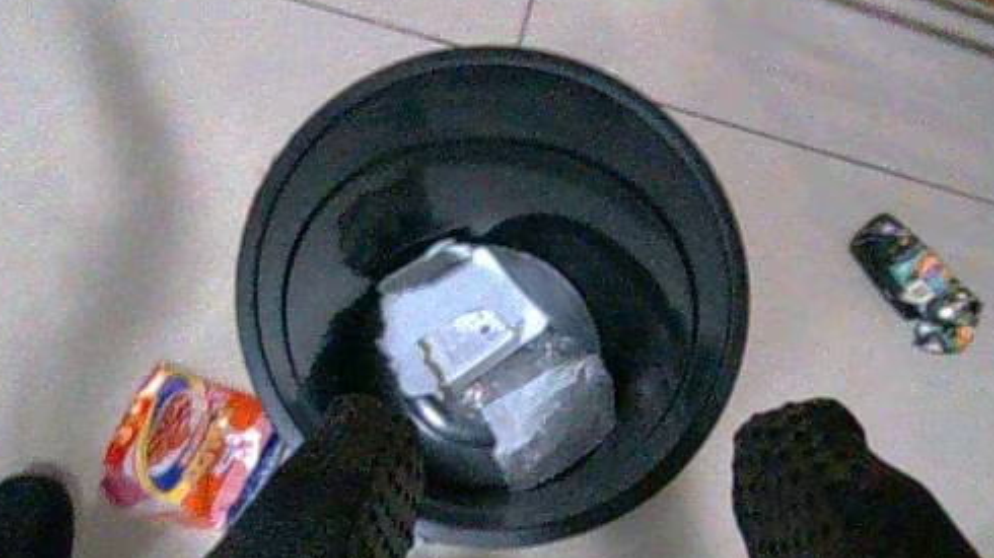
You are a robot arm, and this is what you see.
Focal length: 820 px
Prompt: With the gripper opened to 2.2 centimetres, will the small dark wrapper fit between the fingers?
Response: no

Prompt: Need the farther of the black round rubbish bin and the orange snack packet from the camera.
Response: the orange snack packet

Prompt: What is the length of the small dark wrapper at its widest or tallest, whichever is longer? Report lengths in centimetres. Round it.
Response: ~13 centimetres

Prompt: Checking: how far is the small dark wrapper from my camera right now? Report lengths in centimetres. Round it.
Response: ~66 centimetres

